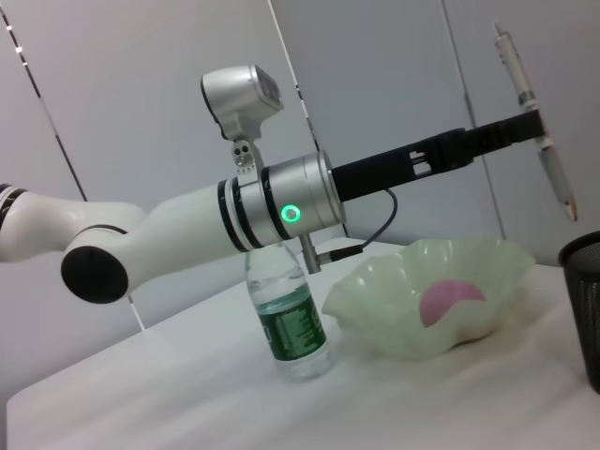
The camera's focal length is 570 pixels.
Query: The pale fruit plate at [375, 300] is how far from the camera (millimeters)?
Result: 655
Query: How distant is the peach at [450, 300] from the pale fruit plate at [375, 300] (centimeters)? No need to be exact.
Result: 13
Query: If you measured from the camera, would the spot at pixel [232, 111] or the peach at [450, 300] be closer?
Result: spot at pixel [232, 111]
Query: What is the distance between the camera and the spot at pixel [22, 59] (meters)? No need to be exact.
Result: 0.81
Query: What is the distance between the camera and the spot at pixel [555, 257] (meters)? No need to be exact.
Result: 0.65
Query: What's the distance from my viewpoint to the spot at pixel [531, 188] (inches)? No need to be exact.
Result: 25
